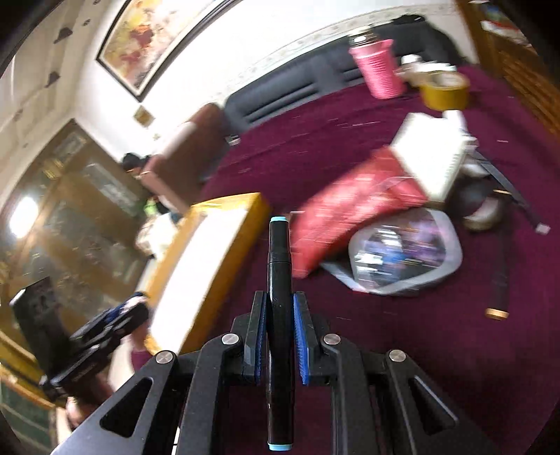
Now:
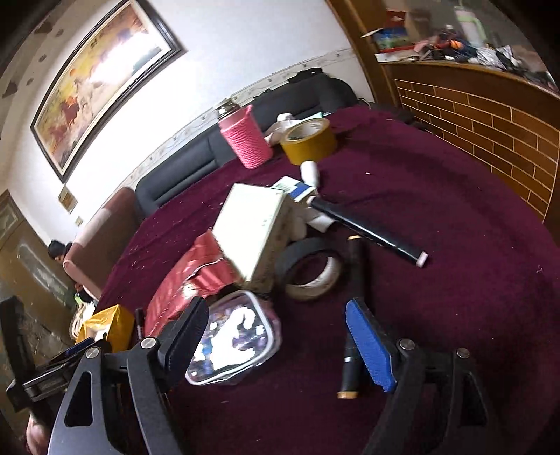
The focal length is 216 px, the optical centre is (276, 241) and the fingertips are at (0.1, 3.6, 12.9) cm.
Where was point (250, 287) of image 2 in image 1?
[432, 207]
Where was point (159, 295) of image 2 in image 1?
[323, 198]
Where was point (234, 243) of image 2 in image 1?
[418, 164]
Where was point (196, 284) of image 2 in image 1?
[387, 193]
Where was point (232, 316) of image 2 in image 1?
[416, 229]
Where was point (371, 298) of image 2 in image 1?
[511, 247]
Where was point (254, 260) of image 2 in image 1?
[441, 184]
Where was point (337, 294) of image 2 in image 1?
[491, 234]
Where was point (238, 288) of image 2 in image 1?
[422, 206]
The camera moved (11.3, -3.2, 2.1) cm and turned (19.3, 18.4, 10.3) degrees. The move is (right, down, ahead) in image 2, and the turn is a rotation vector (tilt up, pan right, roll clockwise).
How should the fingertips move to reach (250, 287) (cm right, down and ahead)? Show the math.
In image 1: (432, 207)
Lens distortion: too large to triangulate
Estimated depth ~ 19.3 cm
Right of the camera = (x - centre x) * depth / focal length = (250 - 276) * 19.3 / 216 = -2.3 cm
Down from the camera = (y - centre y) * depth / focal length = (287 - 241) * 19.3 / 216 = 4.1 cm
From the fingertips = (right, down, depth) - fingertips = (-2.3, 4.1, 19.3) - (0.1, 3.6, 12.9) = (-2.4, 0.5, 6.4) cm
Would closing now pinch that exact spot? no
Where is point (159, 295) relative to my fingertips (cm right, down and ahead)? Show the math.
In image 1: (323, 198)
Lens distortion: too large to triangulate
Estimated depth ~ 22.7 cm
Right of the camera ~ -14.1 cm
Down from the camera ~ 6.5 cm
From the fingertips = (right, down, depth) - fingertips = (-14.1, 6.5, 22.7) - (0.1, 3.6, 12.9) = (-14.2, 2.9, 9.8) cm
Would closing now pinch that exact spot? no
